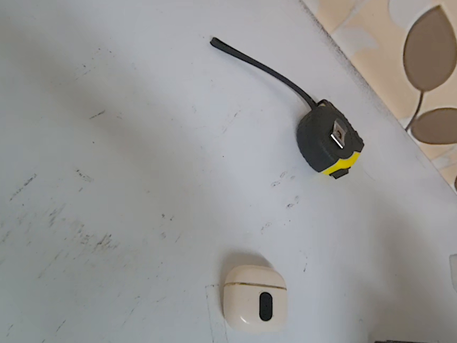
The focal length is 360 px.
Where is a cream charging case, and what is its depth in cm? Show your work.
Location: (255, 286)
Edge pixels: (222, 298), (287, 298)
Size in the image = 287 - 222 = 65 px
Real size ~ 5.0 cm
Depth = focal length * real size / size in the image = 360 * 5.0 / 65 = 27.7 cm
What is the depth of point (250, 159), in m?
0.332
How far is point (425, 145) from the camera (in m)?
0.592
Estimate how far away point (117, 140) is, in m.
0.258
